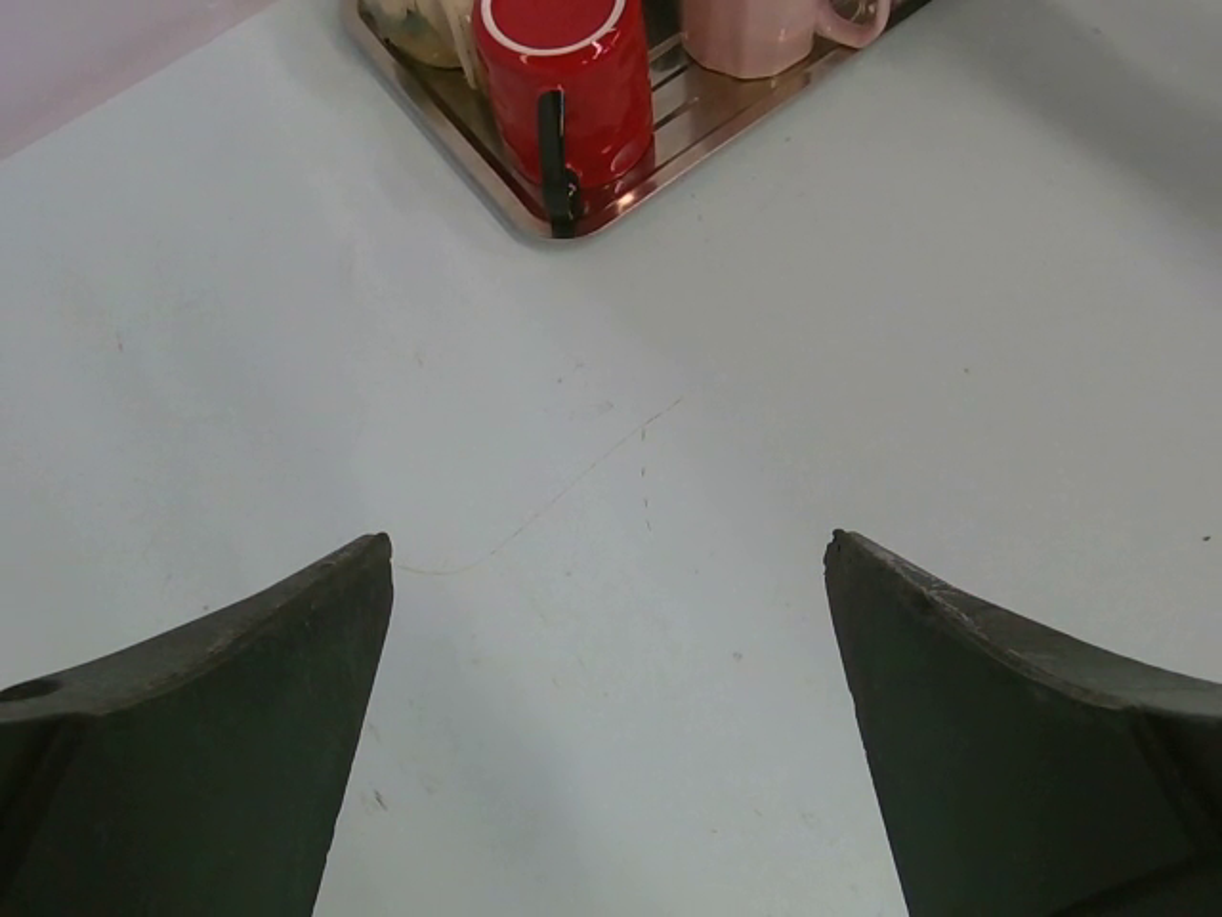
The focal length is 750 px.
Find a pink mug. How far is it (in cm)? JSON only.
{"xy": [749, 39], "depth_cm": 40.9}
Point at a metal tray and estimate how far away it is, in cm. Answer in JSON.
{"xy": [701, 109], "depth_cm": 42.9}
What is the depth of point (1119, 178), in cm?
39.3
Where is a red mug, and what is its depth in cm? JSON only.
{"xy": [566, 62], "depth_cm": 34.4}
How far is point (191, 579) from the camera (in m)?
0.369
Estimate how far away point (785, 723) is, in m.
0.324
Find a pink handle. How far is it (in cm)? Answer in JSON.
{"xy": [850, 33], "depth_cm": 41.4}
